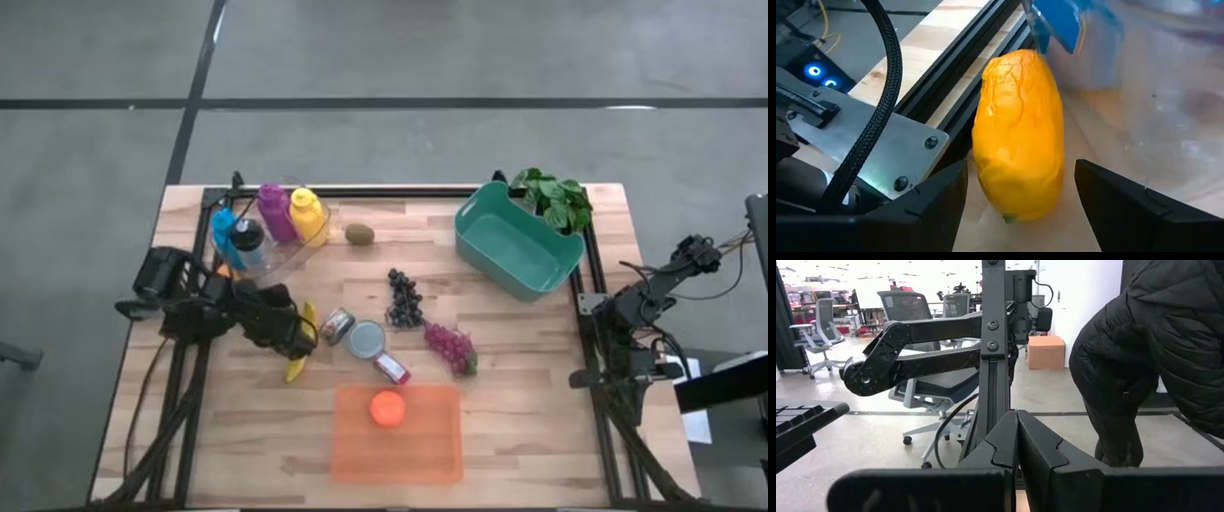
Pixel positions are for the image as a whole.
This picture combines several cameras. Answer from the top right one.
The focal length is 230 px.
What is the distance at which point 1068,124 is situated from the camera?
0.16 meters

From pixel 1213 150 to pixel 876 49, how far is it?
10.095ft

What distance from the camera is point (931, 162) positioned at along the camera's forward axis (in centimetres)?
13.8

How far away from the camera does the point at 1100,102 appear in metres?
0.16

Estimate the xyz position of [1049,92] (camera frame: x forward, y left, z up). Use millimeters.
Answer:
(125, -26, 19)

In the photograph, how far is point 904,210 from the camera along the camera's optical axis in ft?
0.20

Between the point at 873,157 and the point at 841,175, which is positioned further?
the point at 873,157

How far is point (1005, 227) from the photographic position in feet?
0.42

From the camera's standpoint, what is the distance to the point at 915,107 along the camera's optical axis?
182mm

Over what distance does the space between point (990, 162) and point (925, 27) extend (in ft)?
0.88

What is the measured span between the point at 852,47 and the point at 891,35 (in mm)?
3435

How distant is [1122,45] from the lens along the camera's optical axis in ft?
0.60

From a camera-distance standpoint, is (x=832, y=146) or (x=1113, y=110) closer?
(x=1113, y=110)

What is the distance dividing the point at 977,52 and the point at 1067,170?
14.8cm

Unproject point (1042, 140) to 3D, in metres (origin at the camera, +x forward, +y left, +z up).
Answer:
(0.107, -0.019, -0.006)

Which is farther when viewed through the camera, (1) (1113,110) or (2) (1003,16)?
(2) (1003,16)

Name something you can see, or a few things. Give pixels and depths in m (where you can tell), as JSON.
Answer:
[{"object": "black frame rail", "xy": [967, 102], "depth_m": 0.166}, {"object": "yellow fruit", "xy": [1017, 141], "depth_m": 0.105}, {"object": "blue bottle", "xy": [1059, 24], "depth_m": 0.141}, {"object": "clear container", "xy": [1168, 105]}]

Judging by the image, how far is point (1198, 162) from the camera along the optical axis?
12.0cm
